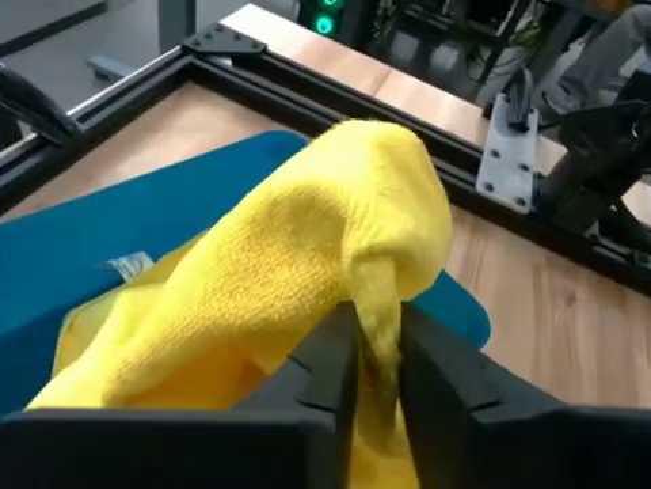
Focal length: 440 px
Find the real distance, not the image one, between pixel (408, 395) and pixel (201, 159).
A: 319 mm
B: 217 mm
B
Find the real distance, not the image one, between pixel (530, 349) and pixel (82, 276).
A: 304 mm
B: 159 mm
A
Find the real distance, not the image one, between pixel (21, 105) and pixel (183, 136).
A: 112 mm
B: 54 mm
A
